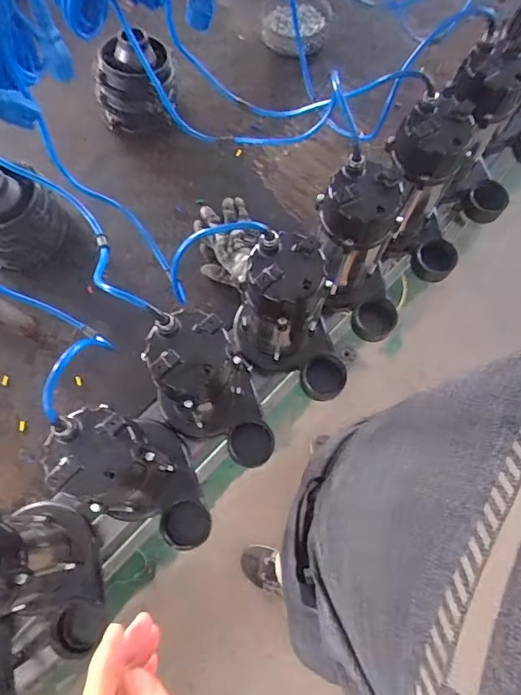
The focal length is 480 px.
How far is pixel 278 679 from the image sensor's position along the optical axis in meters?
1.218

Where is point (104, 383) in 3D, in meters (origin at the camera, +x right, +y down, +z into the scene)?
(-0.248, 0.057, 0.770)

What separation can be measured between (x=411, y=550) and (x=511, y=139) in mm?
805

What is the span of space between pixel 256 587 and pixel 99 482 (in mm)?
1020

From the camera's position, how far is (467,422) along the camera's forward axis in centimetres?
33.2

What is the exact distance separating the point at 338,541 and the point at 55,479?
0.885 ft

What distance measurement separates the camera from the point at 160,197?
0.845 meters

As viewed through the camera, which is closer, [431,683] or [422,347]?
[431,683]

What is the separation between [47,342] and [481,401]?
663 millimetres

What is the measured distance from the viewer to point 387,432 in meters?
0.431

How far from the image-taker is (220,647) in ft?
4.055

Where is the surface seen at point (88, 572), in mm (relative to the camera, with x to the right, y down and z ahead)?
(-224, 292, 629)

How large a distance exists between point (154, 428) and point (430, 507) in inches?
17.96

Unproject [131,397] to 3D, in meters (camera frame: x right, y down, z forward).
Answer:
(-0.209, 0.080, 0.782)

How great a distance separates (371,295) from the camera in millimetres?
741

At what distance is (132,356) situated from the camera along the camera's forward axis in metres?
0.803

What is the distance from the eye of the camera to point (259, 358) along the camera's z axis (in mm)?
727

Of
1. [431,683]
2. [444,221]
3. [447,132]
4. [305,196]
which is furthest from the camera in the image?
[444,221]

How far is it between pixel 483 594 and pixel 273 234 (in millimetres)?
399

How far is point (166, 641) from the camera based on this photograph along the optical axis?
121.4 cm

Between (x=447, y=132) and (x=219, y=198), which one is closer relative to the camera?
(x=447, y=132)

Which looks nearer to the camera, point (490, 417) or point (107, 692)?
point (107, 692)

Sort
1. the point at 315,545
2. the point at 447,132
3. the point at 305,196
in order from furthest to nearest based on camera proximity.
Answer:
the point at 305,196
the point at 447,132
the point at 315,545
